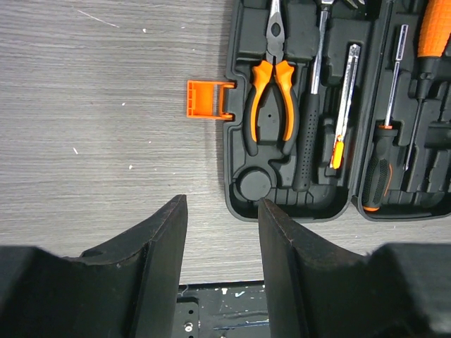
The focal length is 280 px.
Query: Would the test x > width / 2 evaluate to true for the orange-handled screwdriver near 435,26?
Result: Yes.
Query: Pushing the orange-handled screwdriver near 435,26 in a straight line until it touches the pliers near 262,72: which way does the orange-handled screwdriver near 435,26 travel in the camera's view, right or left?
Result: Left.
